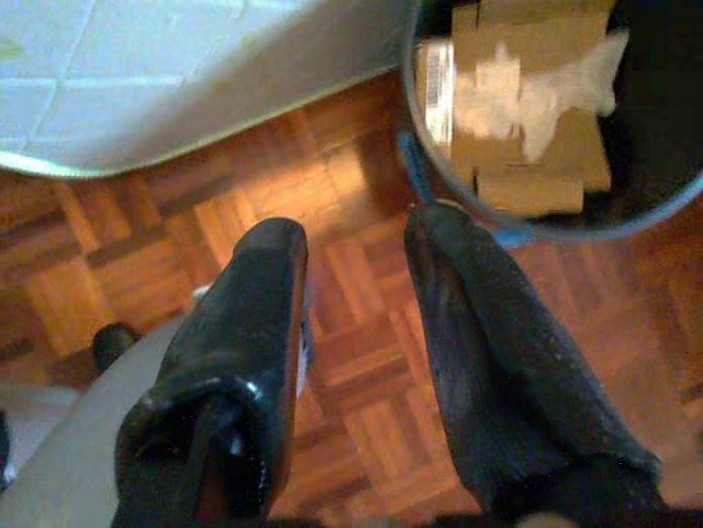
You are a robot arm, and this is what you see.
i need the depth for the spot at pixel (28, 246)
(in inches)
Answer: 25.4 in
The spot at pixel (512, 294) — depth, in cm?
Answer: 6.4 cm
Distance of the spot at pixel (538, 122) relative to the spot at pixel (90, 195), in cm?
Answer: 59.9 cm
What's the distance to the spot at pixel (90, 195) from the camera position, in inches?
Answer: 25.2 in
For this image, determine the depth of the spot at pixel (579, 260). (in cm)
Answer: 71.2 cm
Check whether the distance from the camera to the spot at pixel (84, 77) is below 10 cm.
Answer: no
